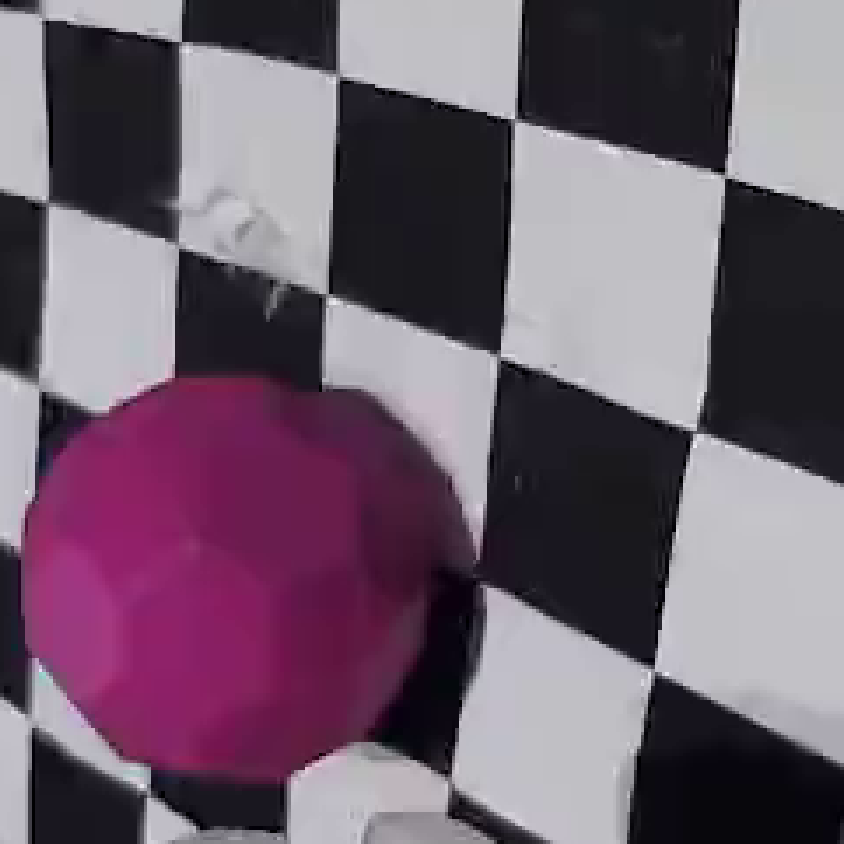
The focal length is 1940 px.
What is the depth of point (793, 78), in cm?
12.7
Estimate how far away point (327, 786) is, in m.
0.185
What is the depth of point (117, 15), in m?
0.179
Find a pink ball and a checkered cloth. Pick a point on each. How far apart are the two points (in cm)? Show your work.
Pink ball: at (236, 576), depth: about 14.5 cm
Checkered cloth: at (768, 176), depth: about 13.1 cm
Gap across the image: about 4.8 cm
Depth gap = 14.5 - 13.1 = 1.4 cm
Straight-line distance = sqrt(gap across the image^2 + depth gap^2) = sqrt(4.8^2 + 1.4^2) = 5.0 cm
